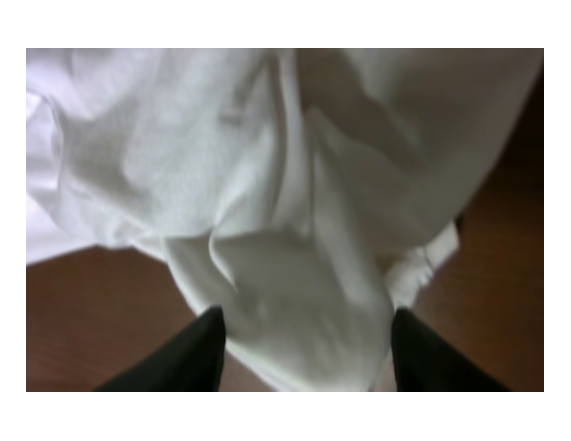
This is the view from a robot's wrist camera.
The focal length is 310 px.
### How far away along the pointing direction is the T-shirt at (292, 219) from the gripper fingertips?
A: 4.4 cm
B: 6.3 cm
B

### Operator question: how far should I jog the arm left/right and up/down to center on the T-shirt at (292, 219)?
left by 0.8 cm, up by 0.9 cm

